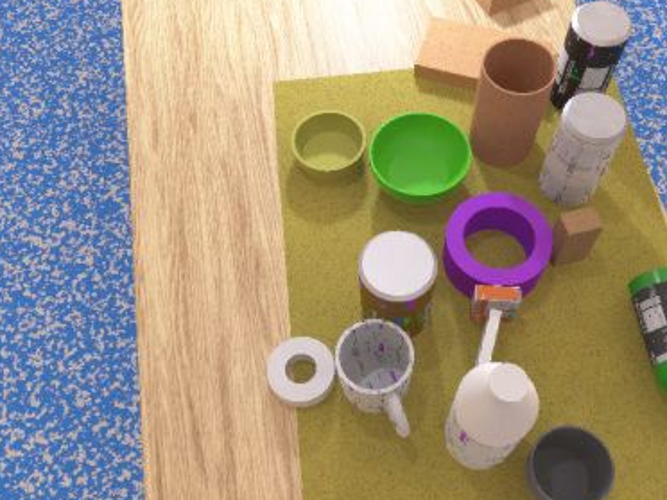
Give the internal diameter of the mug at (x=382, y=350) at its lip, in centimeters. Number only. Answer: 6.5
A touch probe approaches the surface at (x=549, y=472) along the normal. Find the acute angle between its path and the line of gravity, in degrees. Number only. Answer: 0
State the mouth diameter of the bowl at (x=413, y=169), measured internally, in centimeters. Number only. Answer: 10.9
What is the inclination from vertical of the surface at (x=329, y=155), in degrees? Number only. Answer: 90
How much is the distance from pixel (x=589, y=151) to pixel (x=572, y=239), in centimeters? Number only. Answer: 9.0
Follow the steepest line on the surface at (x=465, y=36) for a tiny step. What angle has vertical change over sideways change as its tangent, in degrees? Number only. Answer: 0
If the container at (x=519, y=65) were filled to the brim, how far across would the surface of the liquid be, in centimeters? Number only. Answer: 7.4
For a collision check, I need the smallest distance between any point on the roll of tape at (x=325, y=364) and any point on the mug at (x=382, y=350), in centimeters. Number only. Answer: 0.6
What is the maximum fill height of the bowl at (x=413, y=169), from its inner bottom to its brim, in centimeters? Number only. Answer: 4.1
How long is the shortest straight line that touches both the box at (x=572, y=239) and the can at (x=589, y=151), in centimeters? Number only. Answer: 4.3
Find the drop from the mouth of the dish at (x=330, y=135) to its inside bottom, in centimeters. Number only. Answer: 2.7
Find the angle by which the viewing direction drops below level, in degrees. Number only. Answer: 61
